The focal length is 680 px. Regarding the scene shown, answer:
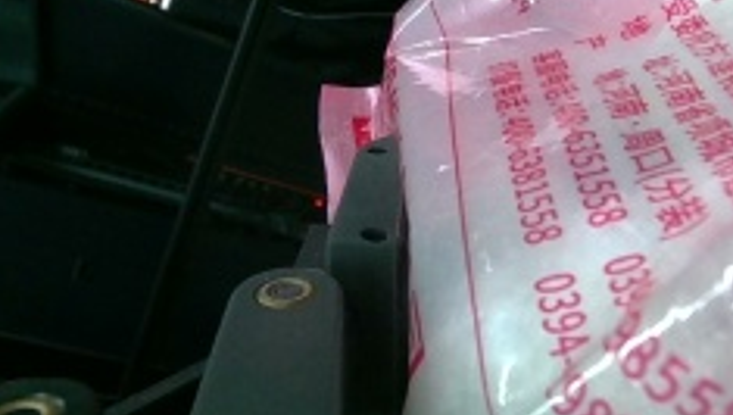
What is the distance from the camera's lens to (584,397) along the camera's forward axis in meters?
0.065

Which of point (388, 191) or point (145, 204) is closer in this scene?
point (388, 191)

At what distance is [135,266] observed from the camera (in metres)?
1.721

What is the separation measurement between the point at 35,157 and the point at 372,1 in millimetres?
926

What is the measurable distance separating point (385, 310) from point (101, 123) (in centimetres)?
207.7

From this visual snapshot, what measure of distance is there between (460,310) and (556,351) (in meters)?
0.013

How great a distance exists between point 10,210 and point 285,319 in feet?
5.640

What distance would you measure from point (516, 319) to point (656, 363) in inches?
0.65

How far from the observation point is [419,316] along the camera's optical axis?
82 mm

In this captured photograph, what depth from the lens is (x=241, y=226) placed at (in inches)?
67.79

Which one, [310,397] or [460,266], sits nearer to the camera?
[310,397]

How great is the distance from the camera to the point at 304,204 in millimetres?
1915

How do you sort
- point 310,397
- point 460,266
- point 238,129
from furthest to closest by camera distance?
point 238,129 > point 460,266 > point 310,397

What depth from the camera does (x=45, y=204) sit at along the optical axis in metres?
1.625

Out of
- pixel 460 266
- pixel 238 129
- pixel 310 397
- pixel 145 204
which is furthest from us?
pixel 145 204

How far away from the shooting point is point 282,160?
6.004 feet

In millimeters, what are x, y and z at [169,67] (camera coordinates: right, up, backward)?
(-521, 380, -1891)

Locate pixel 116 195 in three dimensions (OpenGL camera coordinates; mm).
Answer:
(-589, 31, -1704)

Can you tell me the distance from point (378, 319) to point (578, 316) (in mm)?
25

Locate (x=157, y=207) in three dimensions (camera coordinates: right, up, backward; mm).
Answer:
(-497, 1, -1712)

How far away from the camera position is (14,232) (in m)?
1.626

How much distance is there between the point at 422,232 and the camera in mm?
90
